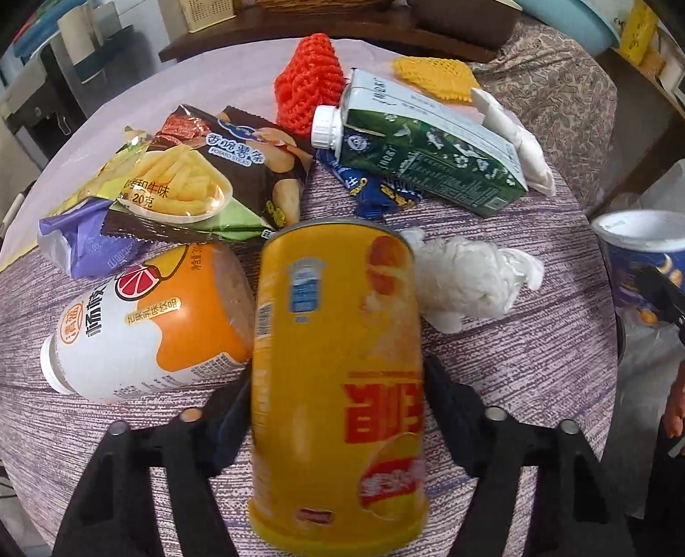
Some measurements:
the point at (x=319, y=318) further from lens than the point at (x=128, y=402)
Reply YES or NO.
NO.
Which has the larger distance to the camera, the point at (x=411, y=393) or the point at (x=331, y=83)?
point at (x=331, y=83)
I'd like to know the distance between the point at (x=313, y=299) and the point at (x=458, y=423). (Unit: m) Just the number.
0.059
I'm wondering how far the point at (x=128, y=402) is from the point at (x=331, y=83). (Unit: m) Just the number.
0.237
